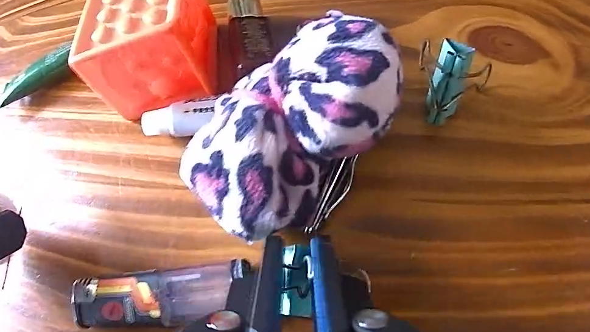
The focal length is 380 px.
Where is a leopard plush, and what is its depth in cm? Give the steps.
Location: (295, 125)
Endpoints: (206, 208), (396, 44)
Size in pixels = √((396 - 206)² + (208 - 44)²) = 251 px
Real size ≈ 8.3 cm
Distance from the camera = focal length × real size / size in pixels = 380 × 8.3 / 251 = 12.6 cm
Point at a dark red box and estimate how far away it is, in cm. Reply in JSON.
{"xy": [251, 34], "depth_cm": 15.9}
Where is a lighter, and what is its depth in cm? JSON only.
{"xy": [156, 298], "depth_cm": 12.8}
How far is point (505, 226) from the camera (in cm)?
12.9
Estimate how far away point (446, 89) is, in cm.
13.7
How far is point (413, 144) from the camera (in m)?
0.150
